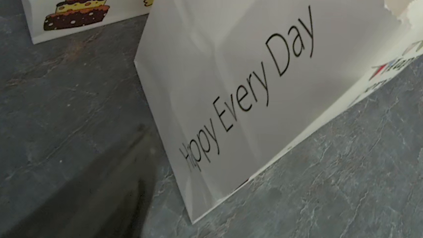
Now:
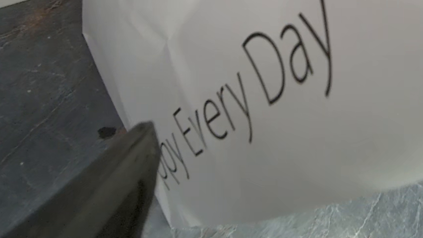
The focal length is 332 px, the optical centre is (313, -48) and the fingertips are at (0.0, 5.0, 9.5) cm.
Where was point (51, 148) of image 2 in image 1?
[83, 151]
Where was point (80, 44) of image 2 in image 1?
[109, 69]
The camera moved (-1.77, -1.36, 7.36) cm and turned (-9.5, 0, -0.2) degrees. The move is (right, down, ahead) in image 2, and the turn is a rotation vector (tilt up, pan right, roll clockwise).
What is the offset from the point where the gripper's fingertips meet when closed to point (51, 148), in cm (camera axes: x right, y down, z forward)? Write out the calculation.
Match in image 1: (83, 151)
Lens distortion: small
Without the rotation = (83, 151) rotated by (9.5, 0, 0.2) degrees = (100, 82)
Parallax in y = 82 - 148 = -66 px
Pixels from centre = 82 - (-48) = 130 px
Depth = (focal length · move down - pixels from centre · move ahead) / parallax = (332 · (-1.36) - 130 · 7.36) / (-66) = (-451.52 - 956.8) / (-66) = -1408.32 / (-66) = 21.3 cm
Right of the camera ≈ -16.9 cm
Down from the camera ≈ 11.8 cm
Offset = (right, down, depth) - fingertips = (-16.9, 11.8, 21.3) - (0.0, 5.0, 9.5) = (-16.9, 6.8, 11.8) cm
Would the fingertips close on that exact spot? no
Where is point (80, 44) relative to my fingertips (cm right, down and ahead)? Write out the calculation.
Match in image 1: (109, 69)
Lens distortion: small
Without the rotation = (109, 69) rotated by (9.5, 0, 0.2) degrees = (117, 9)
Parallax in x = 117 - 80 = 37 px
Pixels from centre = 117 - 313 = -196 px
Depth = (focal length · move right - pixels from centre · move ahead) / parallax = (332 · (-1.77) - (-196) · 7.36) / 37 = (-587.64 - (-1442.56)) / 37 = 854.92 / 37 = 23.1 cm
Right of the camera ≈ -16.3 cm
Down from the camera ≈ 6.0 cm
Offset = (right, down, depth) - fingertips = (-16.3, 6.0, 23.1) - (0.0, 5.0, 9.5) = (-16.3, 1.0, 13.6) cm
Would the fingertips close on that exact spot? no
